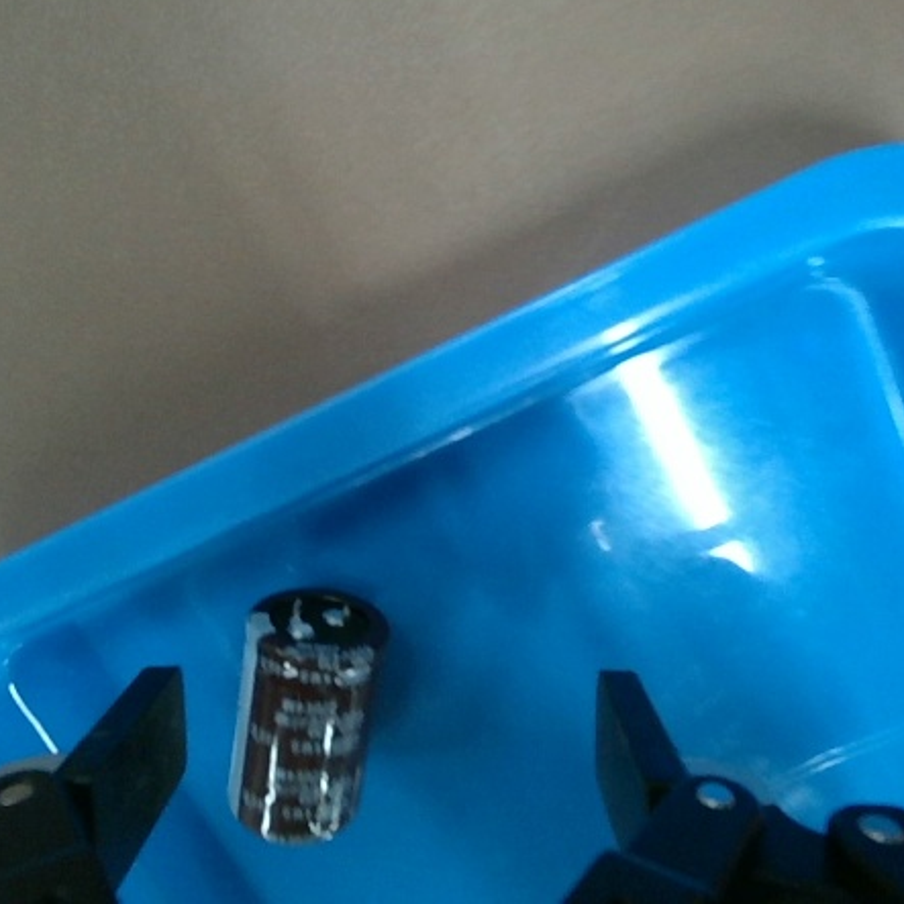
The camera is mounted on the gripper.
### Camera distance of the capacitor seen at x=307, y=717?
0.160 m

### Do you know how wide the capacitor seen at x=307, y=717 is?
0.027 m

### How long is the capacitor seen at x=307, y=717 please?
0.054 m

